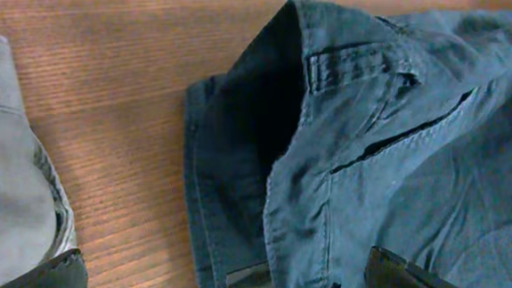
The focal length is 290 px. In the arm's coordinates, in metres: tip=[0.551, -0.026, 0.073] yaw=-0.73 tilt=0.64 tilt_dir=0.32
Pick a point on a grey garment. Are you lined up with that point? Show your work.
Grey garment: pixel (8, 222)
Going straight down, the gripper lands at: (178, 228)
Error right in the image ≈ -0.081 m
Error up in the image ≈ 0.008 m
Image right, in the arm's axes = (cos(yaw), sin(yaw)) = (cos(-0.73), sin(-0.73)) = (0.745, -0.667)
Image up, in the arm's axes = (-sin(yaw), cos(yaw)) = (0.667, 0.745)
Move = error right × image right + error up × image up = -0.081 × (0.745, -0.667) + 0.008 × (0.667, 0.745) = (-0.055, 0.060) m
Goal = tip + move = (0.551, -0.026) + (-0.055, 0.060) = (0.496, 0.034) m
Distance to move = √((-0.055)² + 0.060²) = 0.081 m
Lined up (within 0.02 m)? 0.081 ≥ 0.02, so no
